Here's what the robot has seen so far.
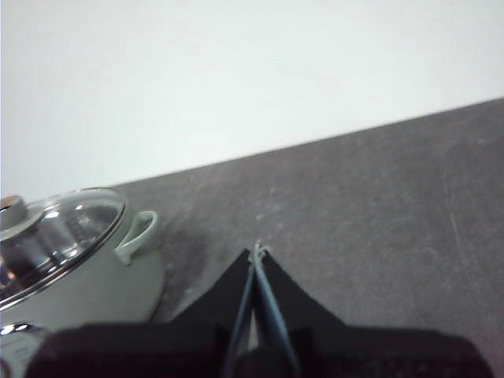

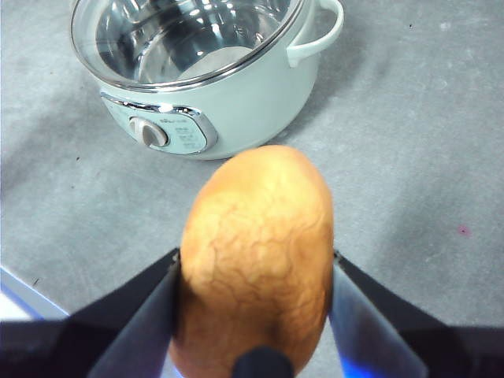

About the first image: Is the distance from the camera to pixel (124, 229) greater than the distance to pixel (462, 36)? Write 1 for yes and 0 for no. 0
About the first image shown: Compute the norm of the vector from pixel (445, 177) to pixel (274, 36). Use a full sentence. The vector from pixel (445, 177) to pixel (274, 36) has a length of 415 mm.
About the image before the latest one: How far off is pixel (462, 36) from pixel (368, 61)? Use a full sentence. The straight-line distance between pixel (368, 61) and pixel (462, 36) is 170 mm.
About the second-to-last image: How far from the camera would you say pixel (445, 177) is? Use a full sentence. Pixel (445, 177) sits 533 mm from the camera.
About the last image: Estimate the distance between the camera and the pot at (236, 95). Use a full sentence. The pot at (236, 95) has a depth from the camera of 321 mm.
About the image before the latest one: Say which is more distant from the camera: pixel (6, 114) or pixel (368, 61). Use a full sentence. Of the two, pixel (6, 114) and pixel (368, 61), the farther is pixel (6, 114).
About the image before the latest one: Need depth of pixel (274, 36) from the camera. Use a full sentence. The range from the camera to pixel (274, 36) is 705 mm.
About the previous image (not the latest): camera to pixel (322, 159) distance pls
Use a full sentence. The distance from the camera to pixel (322, 159) is 705 mm.
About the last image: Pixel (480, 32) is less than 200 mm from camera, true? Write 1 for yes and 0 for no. 0
